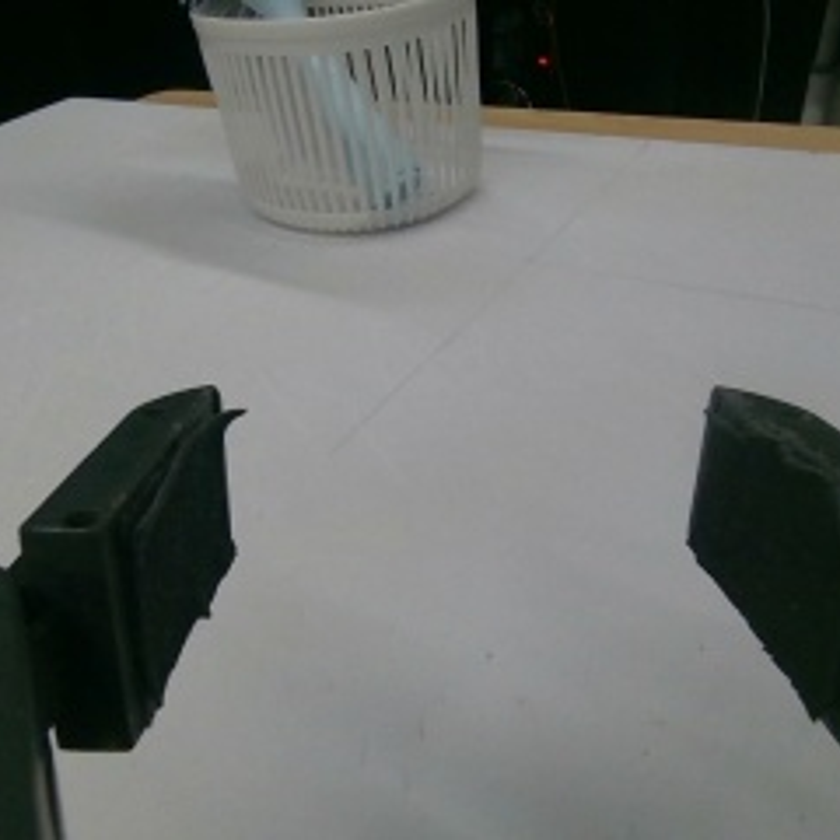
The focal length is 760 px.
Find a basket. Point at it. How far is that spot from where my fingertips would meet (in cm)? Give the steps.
Where the fingertips would meet: at (461, 464), depth ≈ 11.2 cm
Basket: at (344, 82), depth ≈ 30.2 cm
Ahead = object depth - fingertip depth = 30.2 - 11.2 = 19.0 cm
Right of the fingertips ≈ -3.1 cm
Down from the fingertips ≈ -14.1 cm
Total distance = √(ahead² + right² + down²) = √(19.0² + (-3.1)² + (-14.1)²) = 23.9 cm
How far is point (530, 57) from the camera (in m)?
1.795
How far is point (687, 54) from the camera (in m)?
1.512
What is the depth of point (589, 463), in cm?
21.2
